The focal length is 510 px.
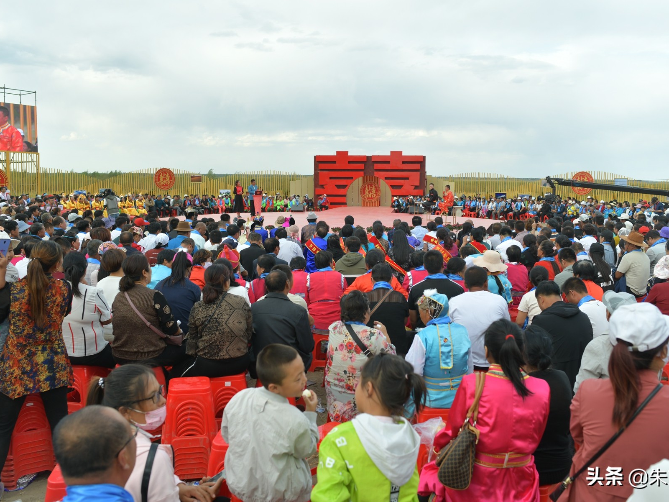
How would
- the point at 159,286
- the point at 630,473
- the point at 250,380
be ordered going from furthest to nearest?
1. the point at 250,380
2. the point at 159,286
3. the point at 630,473

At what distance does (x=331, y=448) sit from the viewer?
2008mm

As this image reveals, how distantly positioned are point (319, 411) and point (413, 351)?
69.7 inches

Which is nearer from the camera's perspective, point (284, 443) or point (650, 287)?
point (284, 443)

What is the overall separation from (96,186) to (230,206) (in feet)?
33.2

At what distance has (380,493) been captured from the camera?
2.03m

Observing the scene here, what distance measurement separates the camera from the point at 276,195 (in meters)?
27.4

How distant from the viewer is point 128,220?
29.5ft

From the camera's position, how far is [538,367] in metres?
2.45

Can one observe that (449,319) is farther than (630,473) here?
Yes

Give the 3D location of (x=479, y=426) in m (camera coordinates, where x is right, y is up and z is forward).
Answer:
(0.62, -0.74, 2.16)

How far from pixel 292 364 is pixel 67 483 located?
91cm

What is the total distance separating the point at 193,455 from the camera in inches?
134

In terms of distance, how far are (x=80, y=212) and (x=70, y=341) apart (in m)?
13.4

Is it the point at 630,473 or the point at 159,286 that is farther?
the point at 159,286

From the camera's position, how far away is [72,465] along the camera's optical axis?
61.1 inches

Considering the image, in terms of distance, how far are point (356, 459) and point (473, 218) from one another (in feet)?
70.7

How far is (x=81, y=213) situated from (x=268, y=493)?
48.5 ft

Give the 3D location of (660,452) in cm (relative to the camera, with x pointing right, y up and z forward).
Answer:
(120, -74, 185)

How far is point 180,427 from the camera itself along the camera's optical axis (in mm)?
3392

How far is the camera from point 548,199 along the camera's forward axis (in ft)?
53.8

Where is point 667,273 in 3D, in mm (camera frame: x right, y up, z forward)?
(3260, -223, 4929)

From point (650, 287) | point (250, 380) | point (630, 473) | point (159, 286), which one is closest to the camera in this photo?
point (630, 473)
